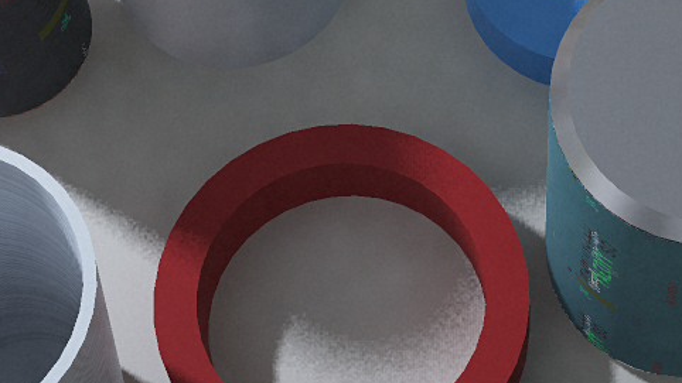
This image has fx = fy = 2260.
From the viewpoint of this photo, pixel (50, 95) is 25.1 inches away.
Straight-line distance, pixel (50, 95) to pixel (152, 164): 1.4 inches.
The depth gap between pixel (606, 225) and the farther pixel (246, 239) is 4.3 inches.
Measured point to point, pixel (579, 339) and pixel (470, 123) are 2.8 inches apart.
Straight-line distance, pixel (20, 345) to pixel (606, 225): 7.1 inches.
